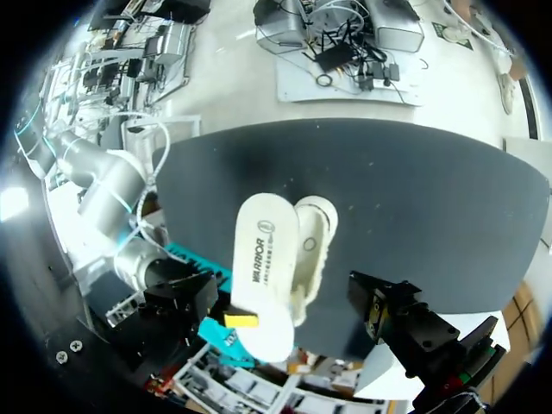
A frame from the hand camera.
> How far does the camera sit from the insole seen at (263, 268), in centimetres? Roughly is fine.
Approx. 18 centimetres.
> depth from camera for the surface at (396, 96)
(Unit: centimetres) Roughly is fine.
Approx. 60 centimetres.
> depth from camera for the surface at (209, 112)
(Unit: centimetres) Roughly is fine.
Approx. 122 centimetres.
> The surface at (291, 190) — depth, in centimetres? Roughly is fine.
Approx. 32 centimetres.
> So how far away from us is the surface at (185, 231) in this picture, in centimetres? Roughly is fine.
Approx. 55 centimetres.
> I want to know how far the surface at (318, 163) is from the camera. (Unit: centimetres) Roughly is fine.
Approx. 28 centimetres.
